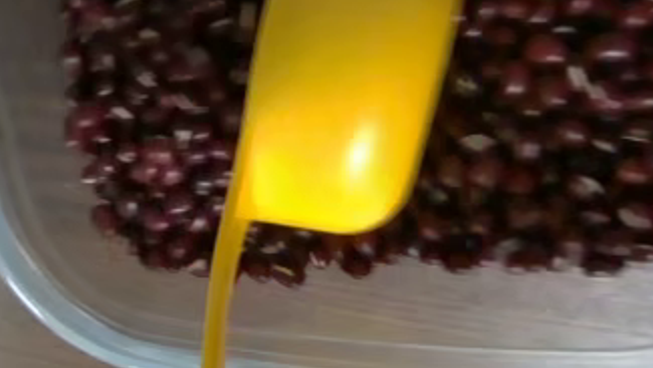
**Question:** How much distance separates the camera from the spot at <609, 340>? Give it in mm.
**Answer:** 194 mm.

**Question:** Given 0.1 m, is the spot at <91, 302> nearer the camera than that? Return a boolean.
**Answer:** False

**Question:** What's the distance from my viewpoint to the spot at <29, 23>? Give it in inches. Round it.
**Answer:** 7 in.

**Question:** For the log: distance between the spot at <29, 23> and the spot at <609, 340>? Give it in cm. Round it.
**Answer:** 19 cm.

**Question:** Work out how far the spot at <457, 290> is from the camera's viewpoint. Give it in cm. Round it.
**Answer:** 20 cm.

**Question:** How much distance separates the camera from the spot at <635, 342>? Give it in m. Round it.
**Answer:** 0.19 m.

